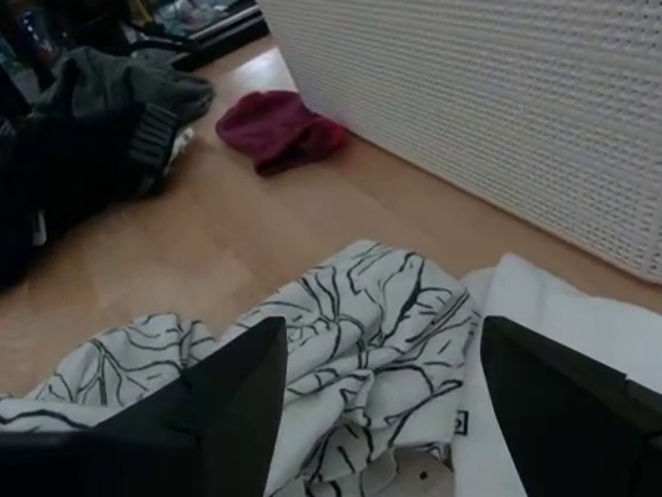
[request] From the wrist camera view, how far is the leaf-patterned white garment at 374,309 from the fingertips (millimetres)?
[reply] About 65 mm.
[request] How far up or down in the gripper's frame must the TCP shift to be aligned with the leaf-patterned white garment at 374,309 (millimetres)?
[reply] Down: 25 mm.
